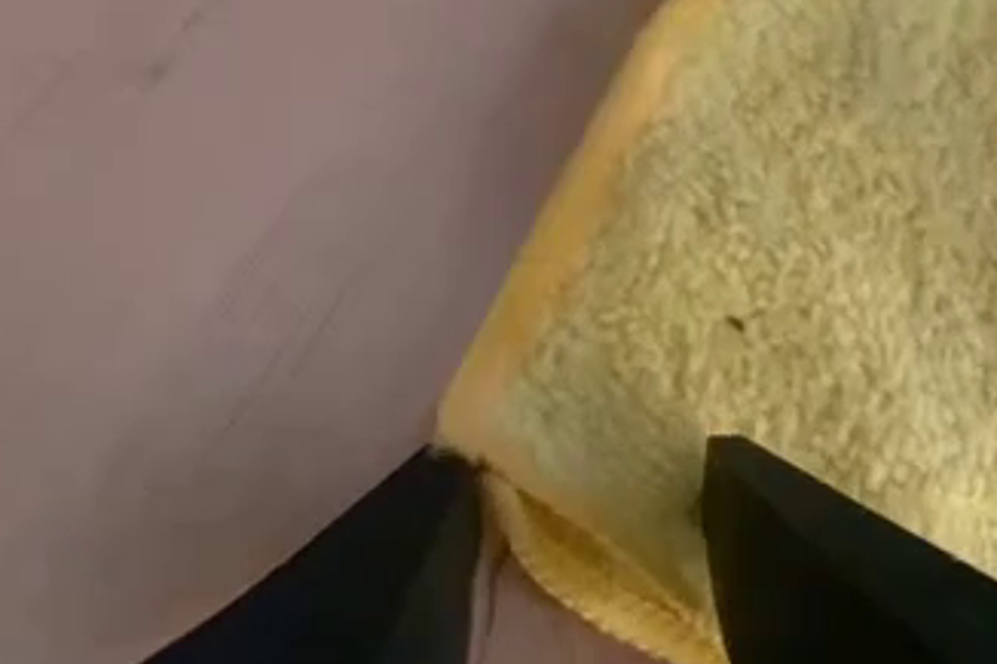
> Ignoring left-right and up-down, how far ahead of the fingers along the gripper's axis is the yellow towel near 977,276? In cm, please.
2.2 cm
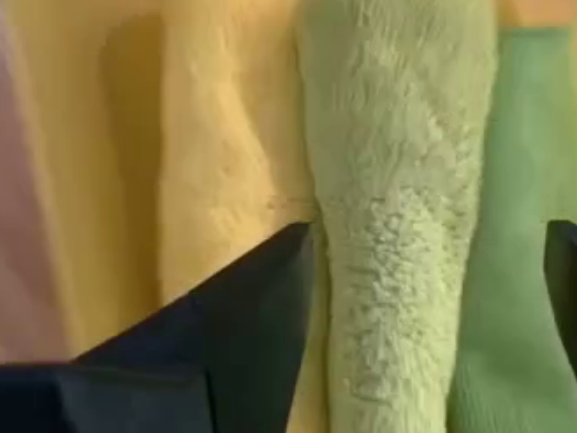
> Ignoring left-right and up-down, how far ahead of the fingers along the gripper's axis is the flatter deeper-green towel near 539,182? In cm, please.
7.3 cm
